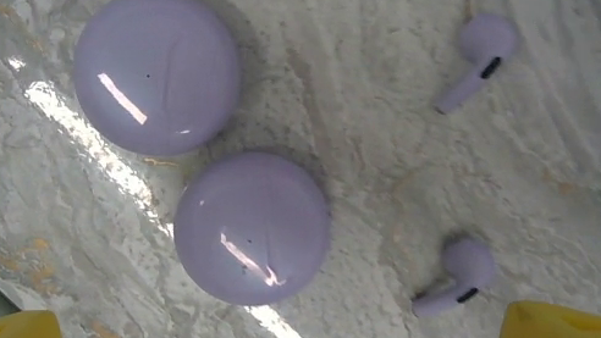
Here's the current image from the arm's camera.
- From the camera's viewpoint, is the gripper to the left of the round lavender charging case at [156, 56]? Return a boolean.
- False
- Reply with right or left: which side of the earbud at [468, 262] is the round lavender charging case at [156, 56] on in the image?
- Left
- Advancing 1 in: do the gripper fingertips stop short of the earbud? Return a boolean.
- True
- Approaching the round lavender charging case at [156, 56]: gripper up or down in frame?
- Up
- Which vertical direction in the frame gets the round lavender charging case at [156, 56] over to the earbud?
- Down
